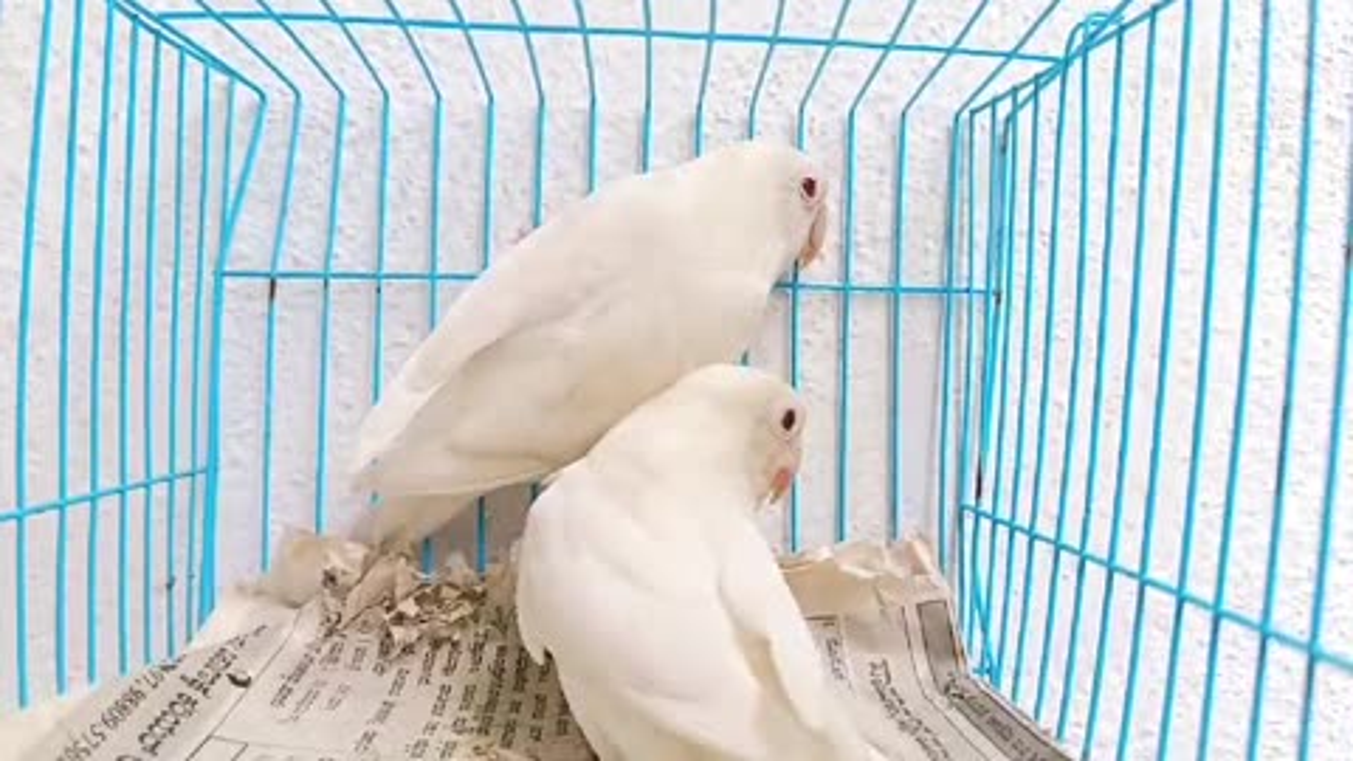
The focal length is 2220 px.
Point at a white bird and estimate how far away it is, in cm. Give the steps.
Pixel: (584, 328)
Edge pixels: (353, 531), (810, 164)
Span in pixels = sqrt((810 - 353)**2 + (531 - 164)**2) = 586 px
True span ~ 14.0 cm
Depth = focal length * true span / span in pixels = 2220 * 14.0 / 586 = 53.0 cm
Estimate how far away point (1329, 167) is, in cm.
59.9
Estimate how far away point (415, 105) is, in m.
0.594
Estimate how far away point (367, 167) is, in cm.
59.2
